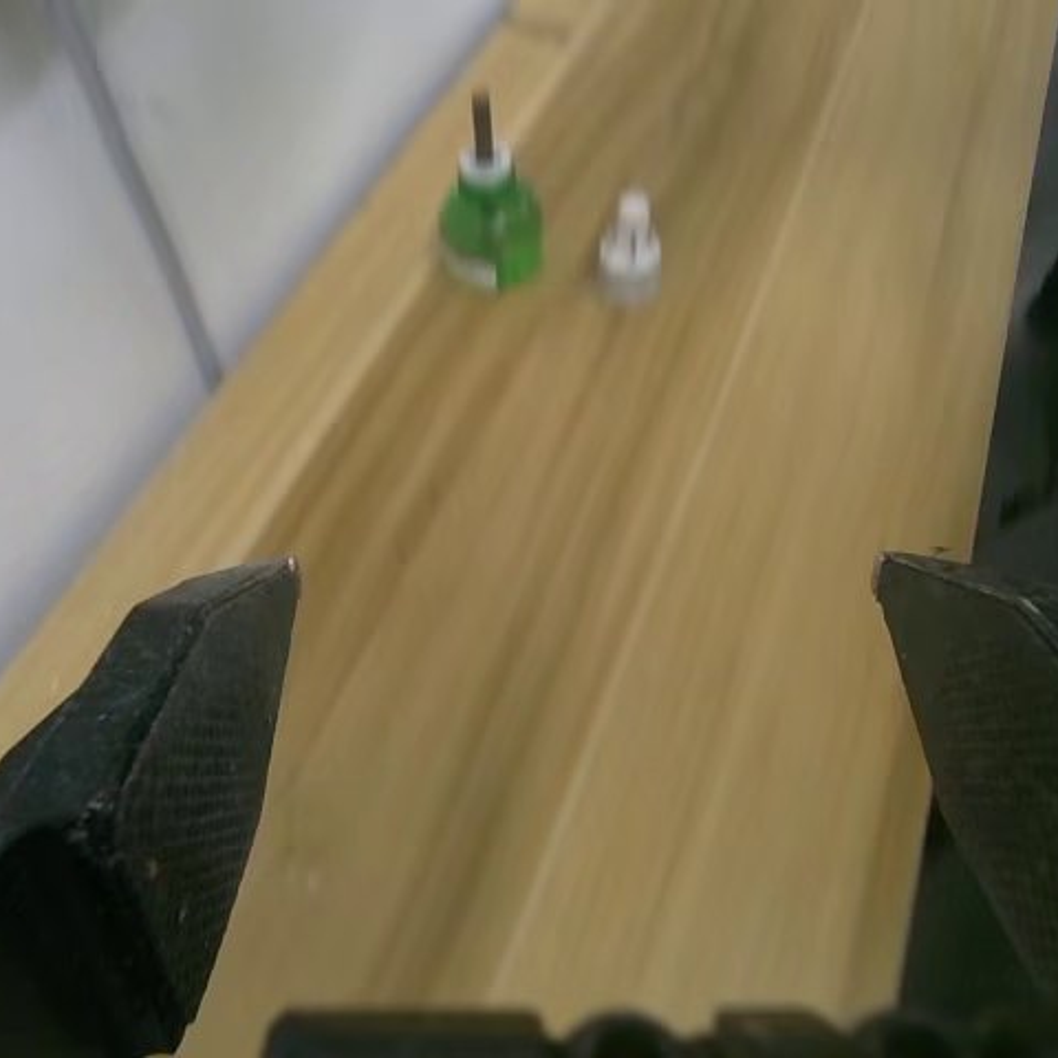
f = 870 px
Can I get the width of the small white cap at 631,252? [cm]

2.4 centimeters

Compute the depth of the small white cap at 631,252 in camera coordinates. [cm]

35.1 centimeters

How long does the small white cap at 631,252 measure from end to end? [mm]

46 millimeters

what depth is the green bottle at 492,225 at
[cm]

34.9 centimeters

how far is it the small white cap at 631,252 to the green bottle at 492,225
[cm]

5.7 centimeters

